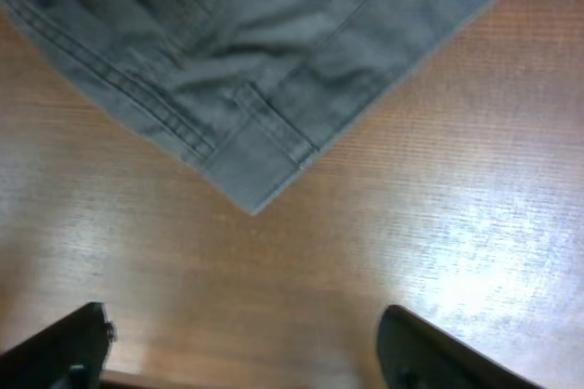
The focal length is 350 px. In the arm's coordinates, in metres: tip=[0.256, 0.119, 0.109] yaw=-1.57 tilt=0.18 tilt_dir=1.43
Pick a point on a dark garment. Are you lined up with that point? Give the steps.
Dark garment: at (241, 80)
Spot straight below the gripper: (281, 174)
Gap right in the picture: about -0.024 m
Gap up in the picture: about 0.052 m
Picture right, in the arm's axes = (cos(yaw), sin(yaw)) = (cos(-1.57), sin(-1.57)) = (0.001, -1.000)
Picture up, in the arm's axes = (-sin(yaw), cos(yaw)) = (1.000, 0.001)
Move = gap right * picture right + gap up * picture up = -0.024 * (0.001, -1.000) + 0.052 * (1.000, 0.001) = (0.052, 0.024) m
Target = tip + move = (0.256, 0.119) + (0.052, 0.024) = (0.308, 0.143) m
Length of the move = sqrt(0.052^2 + 0.024^2) = 0.057 m
Lined up (within 0.02 m)? 0.057 >= 0.02, so no
